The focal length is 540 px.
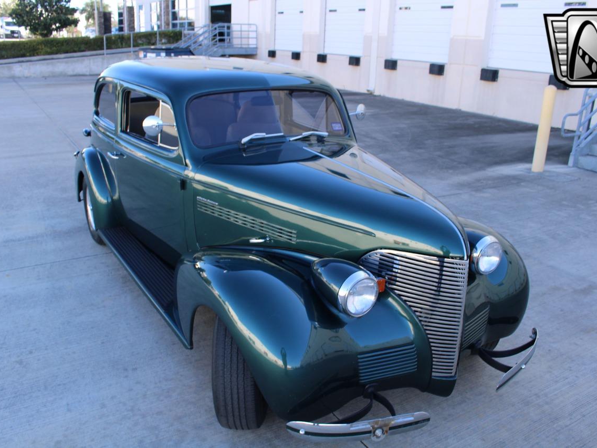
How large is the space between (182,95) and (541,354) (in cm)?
292

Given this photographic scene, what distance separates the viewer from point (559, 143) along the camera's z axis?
34.2ft

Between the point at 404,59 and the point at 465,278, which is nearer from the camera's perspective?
the point at 465,278

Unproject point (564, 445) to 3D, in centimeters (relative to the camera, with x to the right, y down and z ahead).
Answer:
(137, 114, 277)

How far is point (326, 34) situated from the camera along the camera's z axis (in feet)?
62.8

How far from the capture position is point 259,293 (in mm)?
2577

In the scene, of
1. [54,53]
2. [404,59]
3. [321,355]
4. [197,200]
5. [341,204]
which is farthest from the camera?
[54,53]

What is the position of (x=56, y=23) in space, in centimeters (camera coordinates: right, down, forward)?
(-1551, -1282, 3496)

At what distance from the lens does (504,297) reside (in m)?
3.09

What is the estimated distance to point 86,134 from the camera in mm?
5458

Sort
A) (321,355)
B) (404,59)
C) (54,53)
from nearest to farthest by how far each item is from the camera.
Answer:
1. (321,355)
2. (404,59)
3. (54,53)

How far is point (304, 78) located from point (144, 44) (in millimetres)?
28142

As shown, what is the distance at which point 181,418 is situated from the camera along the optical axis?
294 centimetres

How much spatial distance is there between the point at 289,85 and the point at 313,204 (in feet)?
4.26

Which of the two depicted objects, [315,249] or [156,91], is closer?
[315,249]

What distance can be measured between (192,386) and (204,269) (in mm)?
792

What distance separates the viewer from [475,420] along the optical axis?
9.67 ft

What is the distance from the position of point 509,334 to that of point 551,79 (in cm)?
1007

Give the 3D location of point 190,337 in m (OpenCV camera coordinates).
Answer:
(-0.61, 0.64, 3.06)

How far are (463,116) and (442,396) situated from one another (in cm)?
1152

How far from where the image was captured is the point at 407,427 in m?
2.43

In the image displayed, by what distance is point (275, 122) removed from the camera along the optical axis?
12.3 feet

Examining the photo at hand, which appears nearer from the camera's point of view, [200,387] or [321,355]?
[321,355]
